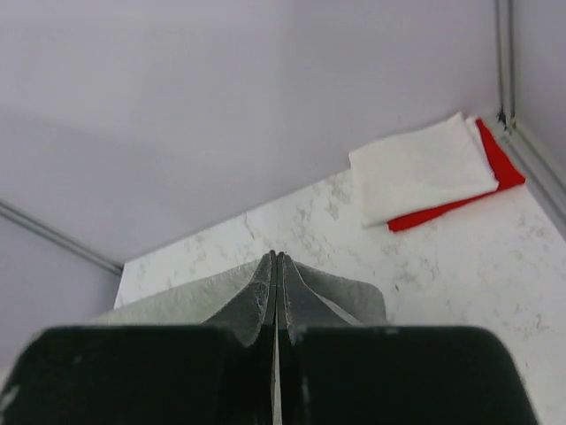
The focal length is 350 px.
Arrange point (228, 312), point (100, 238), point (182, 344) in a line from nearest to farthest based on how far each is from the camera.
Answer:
point (182, 344) → point (228, 312) → point (100, 238)

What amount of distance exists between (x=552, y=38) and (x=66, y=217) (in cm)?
113.2

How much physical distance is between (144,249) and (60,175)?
351mm

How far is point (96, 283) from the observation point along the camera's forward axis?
108.1 cm

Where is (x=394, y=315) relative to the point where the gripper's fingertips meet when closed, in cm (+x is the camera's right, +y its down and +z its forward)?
(20.7, 16.4, 47.2)

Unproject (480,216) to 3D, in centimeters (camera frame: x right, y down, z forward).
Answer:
(37.3, 0.6, 64.2)

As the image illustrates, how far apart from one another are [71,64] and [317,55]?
460mm

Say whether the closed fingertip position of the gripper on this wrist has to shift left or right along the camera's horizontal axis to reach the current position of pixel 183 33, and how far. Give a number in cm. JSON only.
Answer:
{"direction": "left", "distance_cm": 17.1}

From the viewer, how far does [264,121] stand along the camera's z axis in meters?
0.757

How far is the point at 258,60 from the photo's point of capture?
651mm

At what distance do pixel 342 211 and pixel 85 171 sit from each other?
62.8 cm

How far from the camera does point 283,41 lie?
2.055ft

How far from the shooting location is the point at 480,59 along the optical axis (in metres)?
0.671

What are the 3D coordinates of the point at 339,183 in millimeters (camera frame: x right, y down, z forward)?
(144, -74, 865)

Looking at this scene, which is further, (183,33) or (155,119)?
(155,119)

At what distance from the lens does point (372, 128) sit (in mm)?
788

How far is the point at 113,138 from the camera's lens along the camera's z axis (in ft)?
2.513

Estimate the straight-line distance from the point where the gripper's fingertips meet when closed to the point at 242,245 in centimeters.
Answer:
77.6

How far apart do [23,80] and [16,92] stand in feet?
0.120

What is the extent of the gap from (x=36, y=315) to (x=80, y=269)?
0.184 metres

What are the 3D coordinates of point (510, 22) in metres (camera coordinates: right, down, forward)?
(0.404, -0.336, 0.602)

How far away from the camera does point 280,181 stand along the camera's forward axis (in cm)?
90.1

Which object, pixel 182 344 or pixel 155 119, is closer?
pixel 182 344

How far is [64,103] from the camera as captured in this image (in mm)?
692

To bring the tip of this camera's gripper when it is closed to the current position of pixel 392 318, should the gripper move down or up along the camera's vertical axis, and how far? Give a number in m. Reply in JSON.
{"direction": "down", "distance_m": 0.168}

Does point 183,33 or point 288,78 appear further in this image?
point 288,78

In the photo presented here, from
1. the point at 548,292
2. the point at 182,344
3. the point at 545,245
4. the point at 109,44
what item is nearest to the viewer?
the point at 182,344
